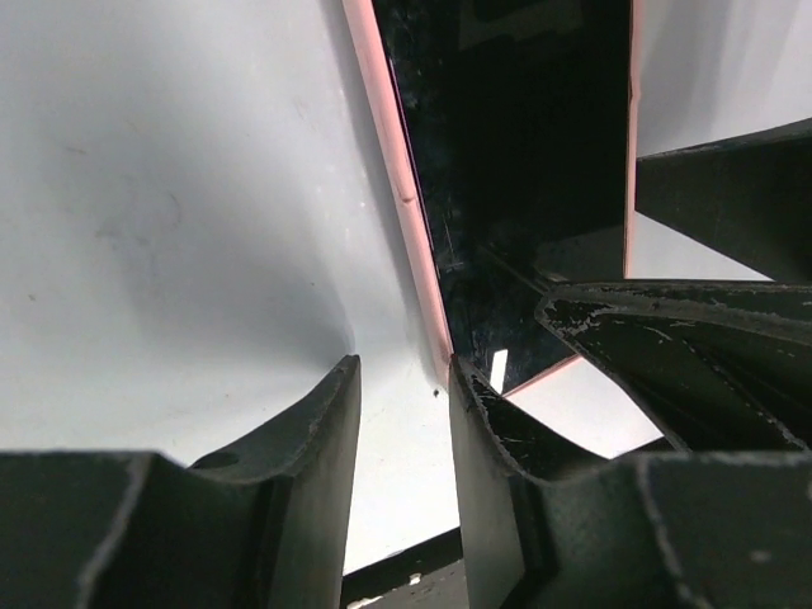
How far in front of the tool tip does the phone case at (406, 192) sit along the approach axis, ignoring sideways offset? 0.9 inches
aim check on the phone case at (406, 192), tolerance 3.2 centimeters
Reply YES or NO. NO
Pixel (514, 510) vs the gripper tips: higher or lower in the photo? lower
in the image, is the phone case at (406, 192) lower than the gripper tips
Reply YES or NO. NO
